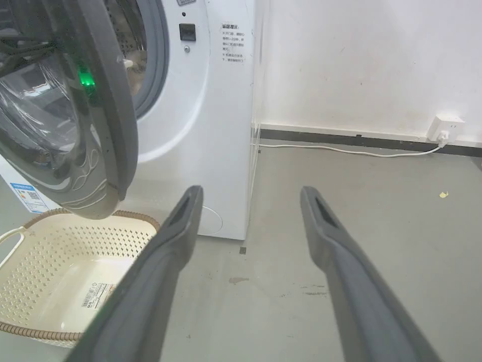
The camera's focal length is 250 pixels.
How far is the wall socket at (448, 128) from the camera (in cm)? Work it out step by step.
True size ≈ 11.5 cm
Opposite edges: (429, 128), (462, 128)
Size in the image = 462 - 429 = 33 px
Distance = focal length · true size / size in the image = 250 · 11.5 / 33 = 87.1 cm
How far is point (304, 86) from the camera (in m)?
0.892
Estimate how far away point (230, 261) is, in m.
0.613
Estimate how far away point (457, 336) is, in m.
0.485
